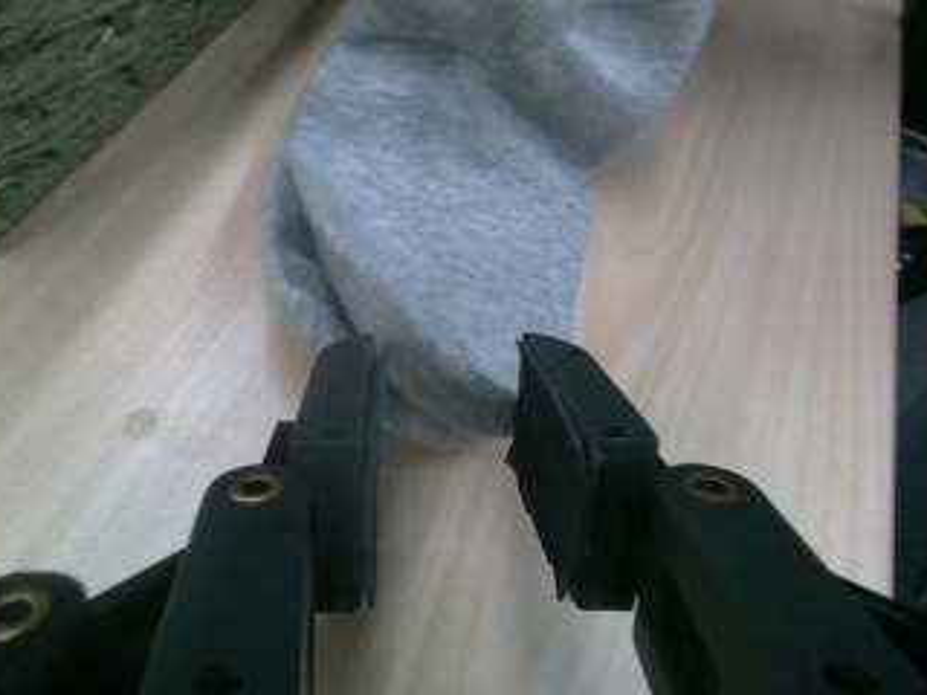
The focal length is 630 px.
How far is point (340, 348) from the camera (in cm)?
9.4
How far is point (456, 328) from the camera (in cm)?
10.0
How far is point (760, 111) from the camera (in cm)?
20.4
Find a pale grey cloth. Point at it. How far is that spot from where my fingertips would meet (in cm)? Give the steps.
Where the fingertips would meet: at (442, 389), depth ≈ 11.4 cm
Pale grey cloth: at (476, 97), depth ≈ 15.7 cm
Forward = object depth - fingertip depth = 15.7 - 11.4 = 4.3 cm
Right of the fingertips ≈ 1.2 cm
Down from the fingertips ≈ -7.0 cm
Total distance = √(forward² + right² + down²) = √(4.3² + 1.2² + (-7.0)²) = 8.3 cm
